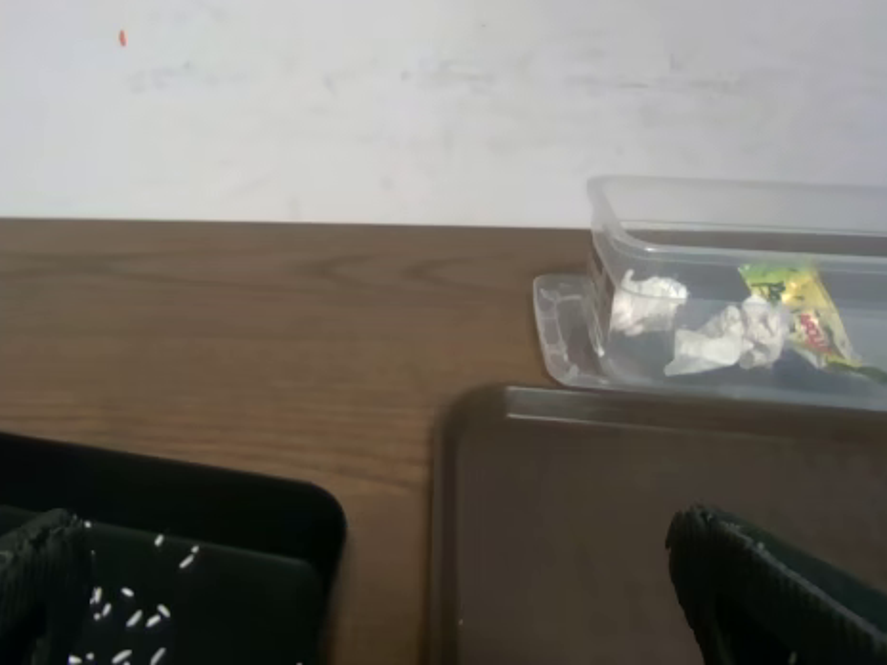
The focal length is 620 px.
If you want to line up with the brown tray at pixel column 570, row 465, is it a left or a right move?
Confirmed: right.
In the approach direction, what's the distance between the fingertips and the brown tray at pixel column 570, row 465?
20.0cm ahead.
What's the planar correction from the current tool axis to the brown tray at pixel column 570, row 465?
Go 10.6cm to the right and 14.8cm down.
